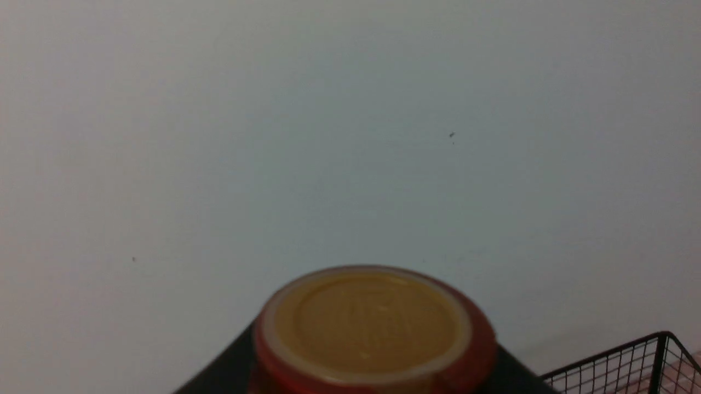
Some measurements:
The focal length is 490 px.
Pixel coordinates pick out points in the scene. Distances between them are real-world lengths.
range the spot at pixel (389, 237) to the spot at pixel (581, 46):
23 cm
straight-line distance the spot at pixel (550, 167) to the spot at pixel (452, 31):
17 cm
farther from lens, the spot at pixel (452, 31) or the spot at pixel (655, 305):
the spot at pixel (655, 305)
